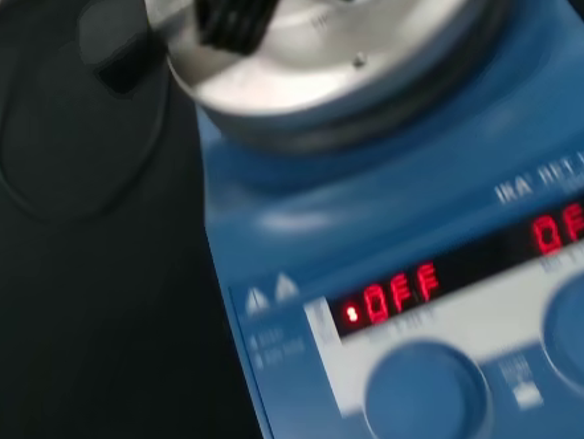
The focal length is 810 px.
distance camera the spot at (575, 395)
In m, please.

0.252 m, roughly.

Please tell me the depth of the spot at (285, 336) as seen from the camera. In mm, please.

Estimated at 294 mm.

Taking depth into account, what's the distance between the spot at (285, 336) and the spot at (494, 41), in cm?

That's roughly 13.1 cm.

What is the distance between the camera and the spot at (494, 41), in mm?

Around 291 mm.

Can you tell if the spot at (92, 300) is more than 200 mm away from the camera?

Yes

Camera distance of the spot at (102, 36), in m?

About 0.320 m.

